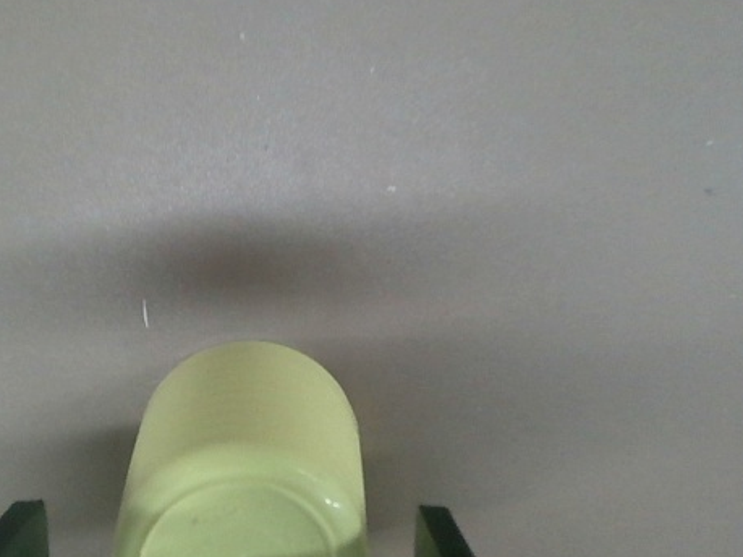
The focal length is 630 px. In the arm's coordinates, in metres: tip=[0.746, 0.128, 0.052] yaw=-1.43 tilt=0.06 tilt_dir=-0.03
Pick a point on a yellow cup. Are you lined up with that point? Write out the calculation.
Yellow cup: at (243, 535)
Going straight down, the gripper lands at: (238, 520)
Gap right in the image ≈ 0.002 m
Gap up in the image ≈ 0.010 m (measured in the arm's xy plane; from this camera angle, the point appears below the landing spot)
Image right, in the arm's axes = (cos(yaw), sin(yaw)) = (cos(-1.43), sin(-1.43)) = (0.140, -0.990)
Image up, in the arm's axes = (-sin(yaw), cos(yaw)) = (0.990, 0.140)
Move = gap right × image right + gap up × image up = 0.002 × (0.140, -0.990) + 0.010 × (0.990, 0.140) = (0.010, -0.001) m
Goal = tip + move = (0.746, 0.128) + (0.010, -0.001) = (0.756, 0.127) m
Length of the move = √(0.010² + (-0.001)²) = 0.010 m
Lined up (within 0.02 m)? 0.010 < 0.02, so yes
